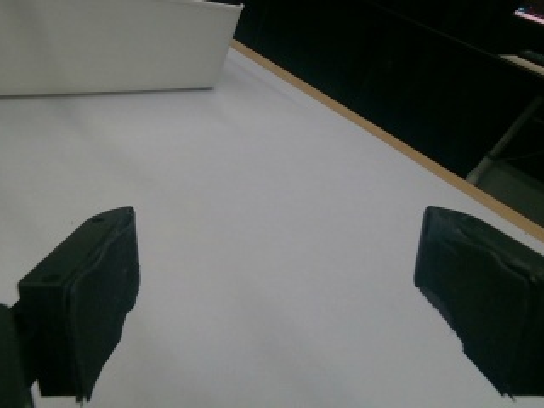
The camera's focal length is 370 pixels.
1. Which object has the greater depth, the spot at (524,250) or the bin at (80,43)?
the bin at (80,43)
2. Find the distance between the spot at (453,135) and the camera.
1.846 meters
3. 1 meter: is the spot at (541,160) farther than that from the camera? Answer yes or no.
yes
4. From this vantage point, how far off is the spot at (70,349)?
0.061 meters
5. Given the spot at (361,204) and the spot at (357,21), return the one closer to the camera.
the spot at (361,204)
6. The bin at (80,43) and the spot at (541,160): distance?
1.899 meters
